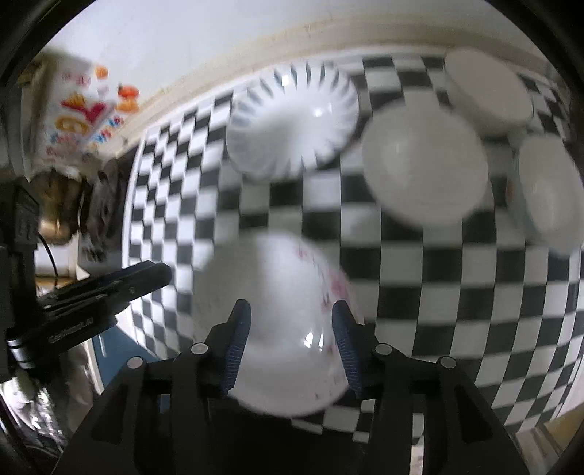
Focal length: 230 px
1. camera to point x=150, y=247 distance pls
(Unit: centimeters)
~36.1cm.
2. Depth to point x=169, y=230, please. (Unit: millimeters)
~336mm.
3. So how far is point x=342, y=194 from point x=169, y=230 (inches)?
~11.2in.
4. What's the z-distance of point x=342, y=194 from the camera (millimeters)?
~222mm.
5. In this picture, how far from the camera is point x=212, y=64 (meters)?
~0.276m.
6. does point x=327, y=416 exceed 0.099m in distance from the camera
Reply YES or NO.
YES.
